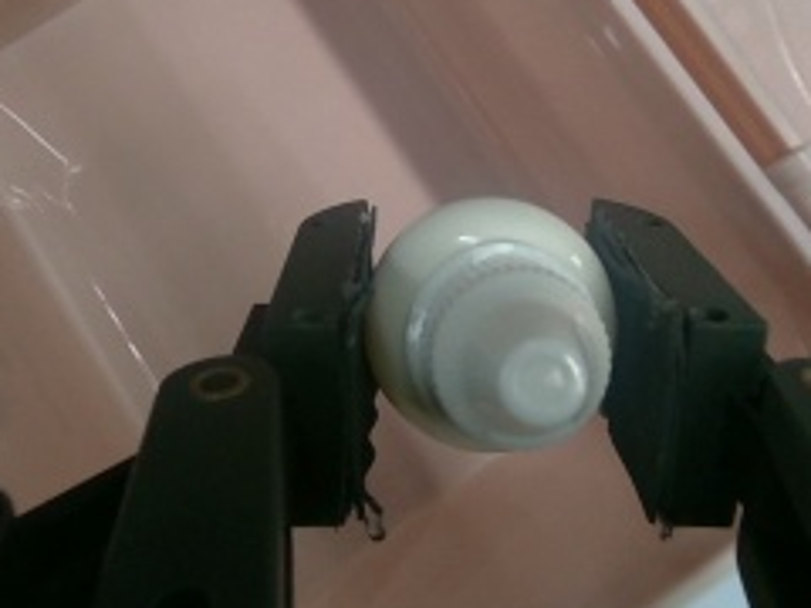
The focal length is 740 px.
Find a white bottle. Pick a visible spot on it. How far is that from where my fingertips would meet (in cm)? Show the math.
Where the fingertips would meet: pixel (475, 261), depth ≈ 11.2 cm
White bottle: pixel (488, 322), depth ≈ 7.9 cm
Forward = object depth − fingertip depth = 7.9 − 11.2 = -3.3 cm
Right of the fingertips ≈ -0.1 cm
Down from the fingertips ≈ 0.5 cm
Straight-line distance = √(forward² + right² + down²) = √((-3.3)² + (-0.1)² + 0.5²) = 3.3 cm
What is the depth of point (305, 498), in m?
0.08
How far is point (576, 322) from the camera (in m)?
0.08
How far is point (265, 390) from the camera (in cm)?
6.9
